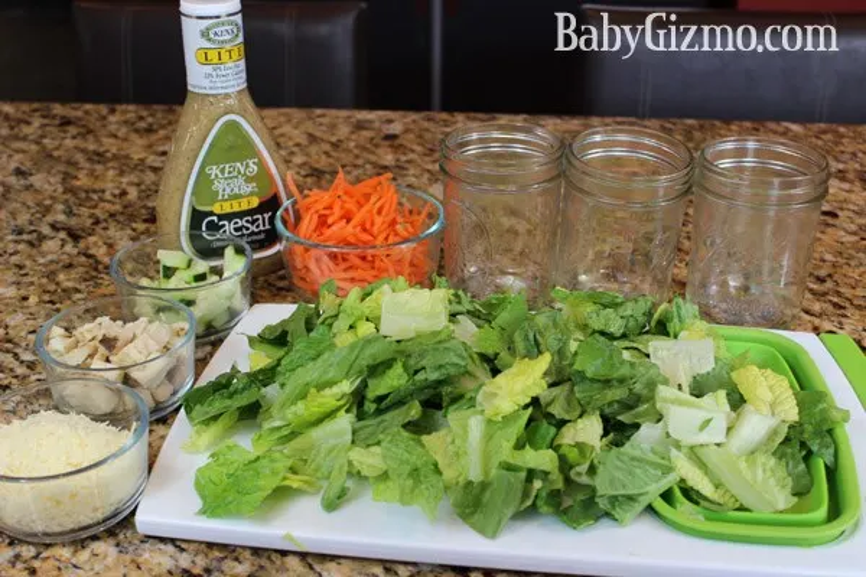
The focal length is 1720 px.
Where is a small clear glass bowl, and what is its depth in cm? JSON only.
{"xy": [361, 257], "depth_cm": 108.5}
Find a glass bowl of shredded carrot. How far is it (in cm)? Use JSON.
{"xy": [360, 234], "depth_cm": 110.5}
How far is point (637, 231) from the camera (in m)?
1.079
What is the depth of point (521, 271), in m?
1.118
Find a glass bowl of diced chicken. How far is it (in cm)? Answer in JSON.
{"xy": [124, 346], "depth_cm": 101.2}
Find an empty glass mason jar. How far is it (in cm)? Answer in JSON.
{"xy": [754, 228], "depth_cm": 107.9}
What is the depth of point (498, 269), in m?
1.121
